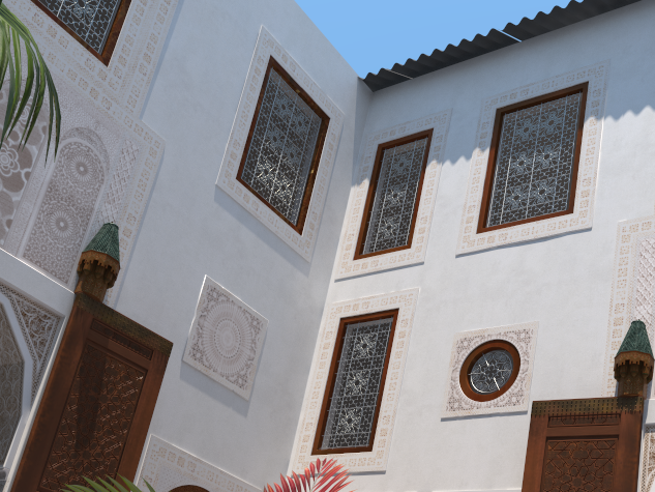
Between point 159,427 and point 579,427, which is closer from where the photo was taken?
point 579,427

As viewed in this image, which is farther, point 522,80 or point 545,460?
point 522,80

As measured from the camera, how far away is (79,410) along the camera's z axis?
440 centimetres

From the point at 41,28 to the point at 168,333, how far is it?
1605 mm

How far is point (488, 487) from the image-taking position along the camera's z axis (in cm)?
461

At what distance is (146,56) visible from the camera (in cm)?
536

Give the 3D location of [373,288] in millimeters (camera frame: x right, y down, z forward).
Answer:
(297, 275, 5982)

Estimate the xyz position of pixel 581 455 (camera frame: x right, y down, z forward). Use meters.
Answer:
(1.24, 1.01, 4.29)

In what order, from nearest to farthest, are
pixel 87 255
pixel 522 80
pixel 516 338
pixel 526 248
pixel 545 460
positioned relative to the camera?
pixel 545 460 < pixel 87 255 < pixel 516 338 < pixel 526 248 < pixel 522 80

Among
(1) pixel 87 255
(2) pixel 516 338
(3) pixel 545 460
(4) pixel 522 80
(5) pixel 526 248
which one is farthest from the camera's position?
(4) pixel 522 80

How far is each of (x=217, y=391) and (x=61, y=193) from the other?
1.37 metres

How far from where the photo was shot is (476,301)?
537cm

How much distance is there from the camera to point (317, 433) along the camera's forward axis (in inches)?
220

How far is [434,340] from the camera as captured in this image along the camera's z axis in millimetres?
5414

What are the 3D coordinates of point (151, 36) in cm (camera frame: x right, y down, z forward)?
(-96, -112, 542)

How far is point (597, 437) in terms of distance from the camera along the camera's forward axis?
4300 mm

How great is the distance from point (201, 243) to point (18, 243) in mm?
1185

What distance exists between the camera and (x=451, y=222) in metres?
5.86

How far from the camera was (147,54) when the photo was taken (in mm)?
5368

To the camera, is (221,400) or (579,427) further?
(221,400)

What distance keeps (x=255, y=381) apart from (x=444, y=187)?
1.79 meters

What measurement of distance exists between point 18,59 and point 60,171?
4.72ft

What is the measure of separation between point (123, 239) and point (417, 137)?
7.95 feet
